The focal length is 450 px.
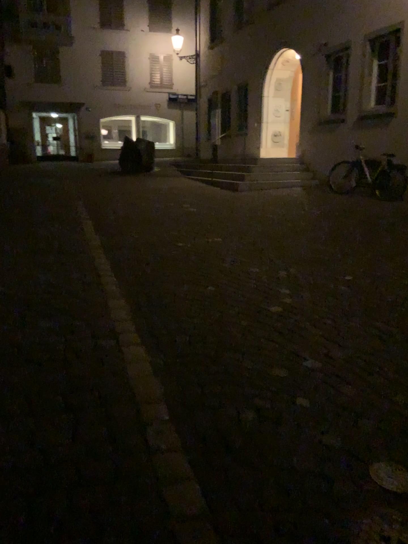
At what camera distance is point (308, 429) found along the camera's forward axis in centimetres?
212

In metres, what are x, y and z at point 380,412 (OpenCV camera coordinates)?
(0.88, 0.72, 2.24)

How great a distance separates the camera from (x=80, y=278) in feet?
13.6

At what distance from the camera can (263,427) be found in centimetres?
213

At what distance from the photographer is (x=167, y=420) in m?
2.17

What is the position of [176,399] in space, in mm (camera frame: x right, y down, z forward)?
(-139, 695, 2359)

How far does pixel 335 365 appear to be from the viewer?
269 centimetres

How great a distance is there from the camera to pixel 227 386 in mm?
2465

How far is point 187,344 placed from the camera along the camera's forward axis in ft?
9.69

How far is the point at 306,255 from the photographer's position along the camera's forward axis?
4.98m

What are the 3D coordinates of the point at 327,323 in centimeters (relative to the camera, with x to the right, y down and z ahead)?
(90, 41, 329)

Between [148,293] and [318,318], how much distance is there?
1420mm

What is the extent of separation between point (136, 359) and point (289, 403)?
94 centimetres

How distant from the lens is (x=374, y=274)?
14.4 ft

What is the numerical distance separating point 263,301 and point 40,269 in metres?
2.15
